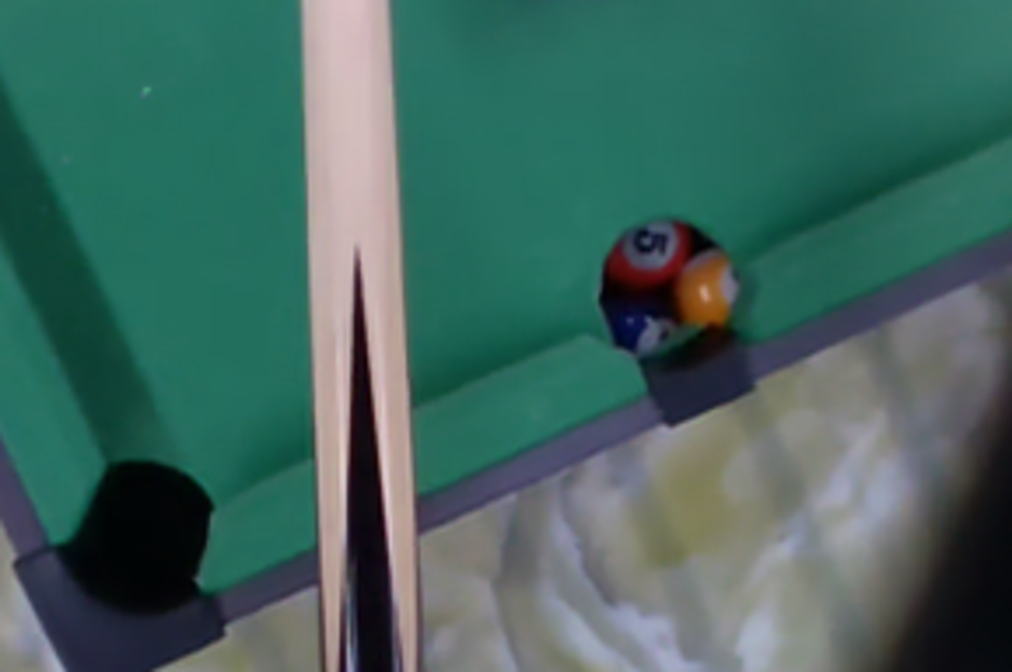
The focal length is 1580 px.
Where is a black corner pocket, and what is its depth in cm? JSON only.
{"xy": [134, 558], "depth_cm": 38.9}
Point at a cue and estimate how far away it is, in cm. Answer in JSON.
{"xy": [358, 323], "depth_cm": 17.2}
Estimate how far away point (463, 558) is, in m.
0.46
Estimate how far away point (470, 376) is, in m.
0.40
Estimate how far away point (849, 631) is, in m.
0.47
